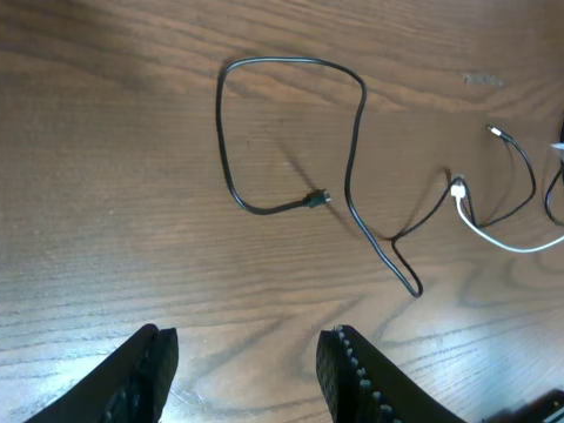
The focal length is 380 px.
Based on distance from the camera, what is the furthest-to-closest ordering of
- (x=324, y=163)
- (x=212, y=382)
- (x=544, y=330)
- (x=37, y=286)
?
(x=544, y=330) → (x=324, y=163) → (x=212, y=382) → (x=37, y=286)

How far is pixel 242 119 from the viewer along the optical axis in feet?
0.984

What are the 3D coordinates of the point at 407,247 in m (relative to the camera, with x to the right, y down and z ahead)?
(0.127, 0.037, 0.403)

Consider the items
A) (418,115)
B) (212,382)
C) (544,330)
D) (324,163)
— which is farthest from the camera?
(544,330)

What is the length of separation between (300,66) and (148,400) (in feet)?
0.997

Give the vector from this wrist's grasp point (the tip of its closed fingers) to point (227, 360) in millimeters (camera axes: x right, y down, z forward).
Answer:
(-33, 80, 195)

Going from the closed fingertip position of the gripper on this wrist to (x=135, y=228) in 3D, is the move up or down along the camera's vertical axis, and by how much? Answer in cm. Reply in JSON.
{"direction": "up", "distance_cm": 2.2}

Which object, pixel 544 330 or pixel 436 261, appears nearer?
pixel 436 261

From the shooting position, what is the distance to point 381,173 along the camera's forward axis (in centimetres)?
38.4

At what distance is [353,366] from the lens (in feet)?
0.263

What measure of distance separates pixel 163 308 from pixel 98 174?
0.335 feet

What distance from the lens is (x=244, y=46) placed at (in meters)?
0.302

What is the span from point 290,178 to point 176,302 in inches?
5.38

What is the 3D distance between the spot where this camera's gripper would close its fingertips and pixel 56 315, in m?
0.187

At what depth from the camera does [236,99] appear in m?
0.297

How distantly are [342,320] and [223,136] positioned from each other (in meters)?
0.196

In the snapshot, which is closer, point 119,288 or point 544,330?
point 119,288

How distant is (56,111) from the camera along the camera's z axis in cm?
22.7

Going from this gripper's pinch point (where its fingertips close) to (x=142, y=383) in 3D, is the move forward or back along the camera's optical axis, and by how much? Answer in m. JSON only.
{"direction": "back", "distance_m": 0.017}

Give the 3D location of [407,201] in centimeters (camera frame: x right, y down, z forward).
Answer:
(12.7, -1.0, 40.4)

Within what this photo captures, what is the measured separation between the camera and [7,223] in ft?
0.692

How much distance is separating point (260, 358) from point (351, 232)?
0.460 feet

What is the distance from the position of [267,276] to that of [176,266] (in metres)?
0.077

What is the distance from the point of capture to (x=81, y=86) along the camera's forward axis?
23.5cm

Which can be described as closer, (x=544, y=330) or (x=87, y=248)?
(x=87, y=248)

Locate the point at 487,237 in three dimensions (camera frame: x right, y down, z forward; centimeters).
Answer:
(24.7, 3.2, 48.3)

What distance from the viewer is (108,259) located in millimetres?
243
